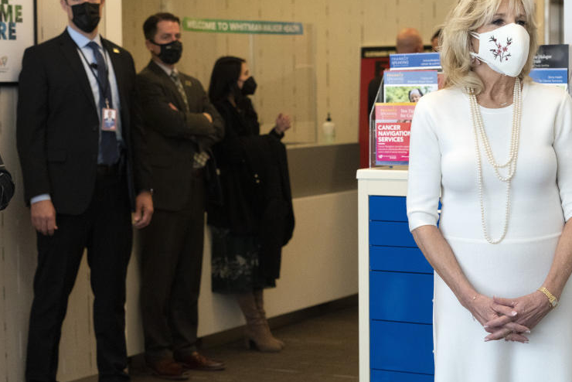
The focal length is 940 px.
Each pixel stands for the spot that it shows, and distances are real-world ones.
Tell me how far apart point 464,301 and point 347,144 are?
452cm

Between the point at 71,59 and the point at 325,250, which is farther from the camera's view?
the point at 325,250

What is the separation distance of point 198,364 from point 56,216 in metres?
1.41

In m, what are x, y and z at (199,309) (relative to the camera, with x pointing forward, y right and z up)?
(5.43, -0.50, -0.68)

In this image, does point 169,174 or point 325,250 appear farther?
point 325,250

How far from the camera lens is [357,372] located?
16.4ft

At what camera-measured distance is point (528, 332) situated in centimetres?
223

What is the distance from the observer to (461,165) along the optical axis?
226 cm

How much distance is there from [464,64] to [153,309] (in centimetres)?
294

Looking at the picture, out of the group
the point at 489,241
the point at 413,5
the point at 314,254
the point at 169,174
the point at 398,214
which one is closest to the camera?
the point at 489,241

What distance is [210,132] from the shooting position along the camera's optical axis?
493 cm

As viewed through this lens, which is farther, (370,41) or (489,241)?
(370,41)

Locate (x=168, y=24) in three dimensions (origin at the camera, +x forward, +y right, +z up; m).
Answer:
(4.93, -0.62, 0.88)

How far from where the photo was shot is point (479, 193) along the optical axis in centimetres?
226

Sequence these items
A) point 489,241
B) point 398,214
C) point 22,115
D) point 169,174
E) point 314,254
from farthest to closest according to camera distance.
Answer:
point 314,254
point 169,174
point 22,115
point 398,214
point 489,241

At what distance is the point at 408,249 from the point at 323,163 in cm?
335

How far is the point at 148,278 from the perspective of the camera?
491 centimetres

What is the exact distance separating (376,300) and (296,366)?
2.11 meters

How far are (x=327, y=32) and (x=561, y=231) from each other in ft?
19.6

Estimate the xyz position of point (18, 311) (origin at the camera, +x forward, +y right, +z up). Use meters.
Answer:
(4.27, -1.21, -0.54)

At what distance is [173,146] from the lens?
192 inches

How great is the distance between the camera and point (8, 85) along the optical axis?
419 centimetres

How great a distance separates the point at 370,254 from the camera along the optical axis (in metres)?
3.17
